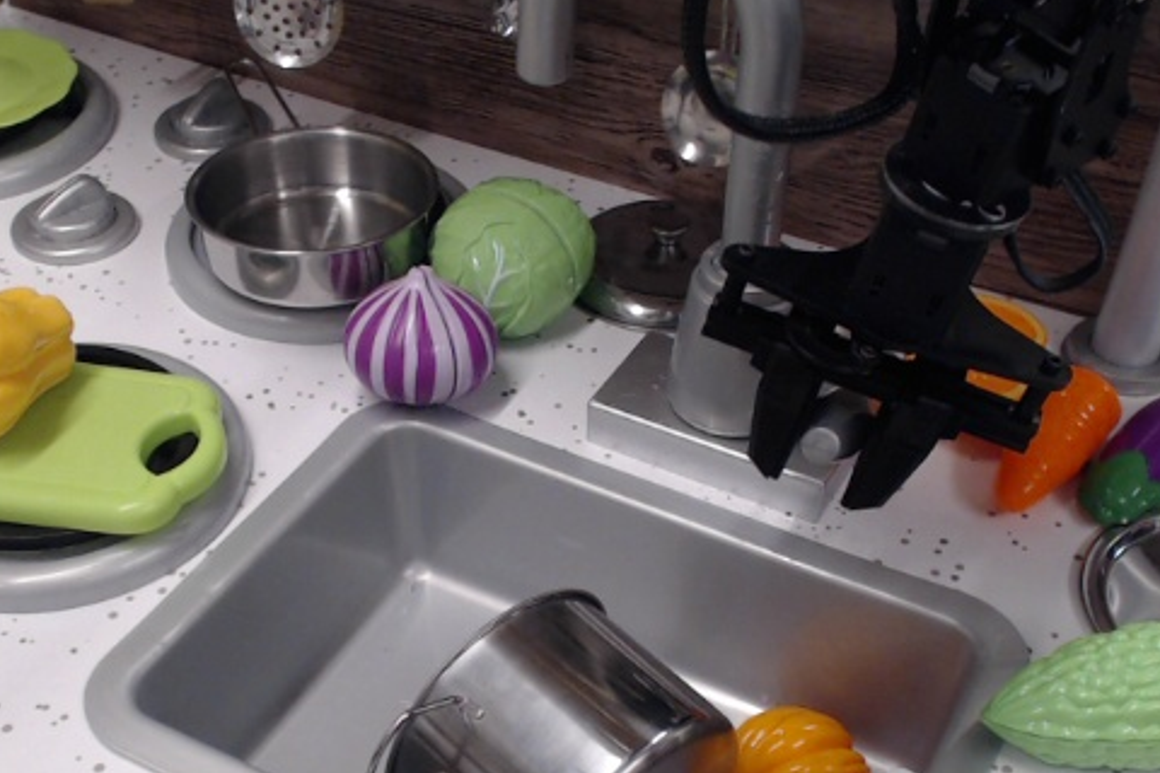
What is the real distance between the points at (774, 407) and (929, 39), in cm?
11.6
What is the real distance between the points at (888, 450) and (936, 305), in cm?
5.3
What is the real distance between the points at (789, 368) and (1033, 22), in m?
0.138
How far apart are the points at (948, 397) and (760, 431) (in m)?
0.058
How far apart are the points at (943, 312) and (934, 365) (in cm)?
3.6
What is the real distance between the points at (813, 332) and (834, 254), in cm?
2.5
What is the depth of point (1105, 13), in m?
0.323
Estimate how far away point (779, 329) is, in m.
0.435
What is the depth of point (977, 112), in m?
0.358
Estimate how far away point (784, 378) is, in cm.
43.2
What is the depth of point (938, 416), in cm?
42.3
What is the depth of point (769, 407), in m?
0.441
